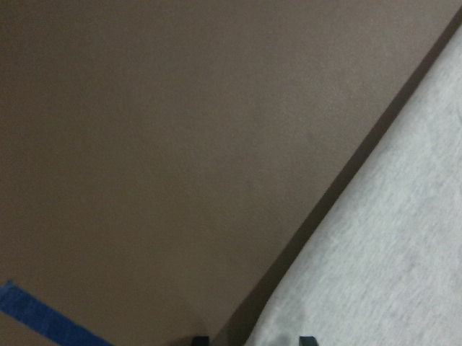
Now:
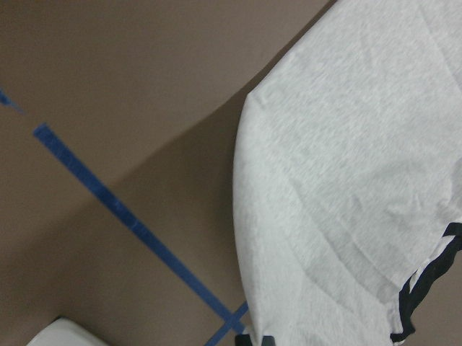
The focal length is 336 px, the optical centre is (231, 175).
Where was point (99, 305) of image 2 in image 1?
out of view
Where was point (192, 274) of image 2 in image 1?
out of view
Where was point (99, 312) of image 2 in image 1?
out of view
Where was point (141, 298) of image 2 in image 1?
out of view
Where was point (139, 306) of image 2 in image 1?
out of view
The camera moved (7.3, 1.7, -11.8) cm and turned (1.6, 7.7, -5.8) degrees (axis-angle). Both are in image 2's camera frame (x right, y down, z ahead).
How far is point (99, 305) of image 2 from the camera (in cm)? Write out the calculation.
Match in image 1: out of view, so can't triangulate
Depth ≈ 26.4 cm
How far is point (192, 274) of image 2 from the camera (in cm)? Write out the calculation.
Match in image 1: out of view, so can't triangulate
Depth ≈ 29.2 cm
